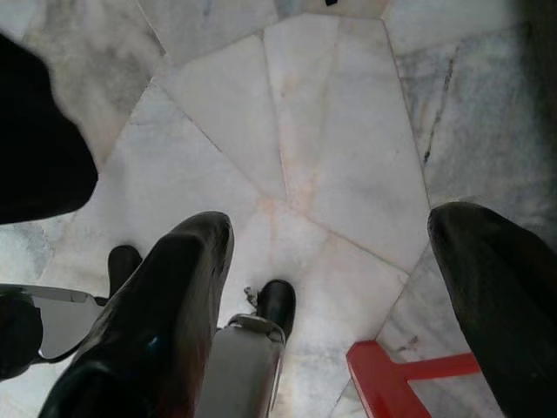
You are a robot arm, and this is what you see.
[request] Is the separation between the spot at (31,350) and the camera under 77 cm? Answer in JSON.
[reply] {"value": true}
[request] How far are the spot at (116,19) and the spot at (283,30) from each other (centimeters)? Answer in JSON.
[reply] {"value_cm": 32.5}
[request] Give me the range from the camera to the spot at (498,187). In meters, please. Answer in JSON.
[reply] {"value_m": 0.620}
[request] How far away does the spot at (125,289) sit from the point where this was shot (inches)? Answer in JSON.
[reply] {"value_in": 2.8}
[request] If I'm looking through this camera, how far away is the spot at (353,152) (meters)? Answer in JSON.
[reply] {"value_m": 0.639}
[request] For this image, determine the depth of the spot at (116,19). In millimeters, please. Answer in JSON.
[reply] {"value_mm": 675}
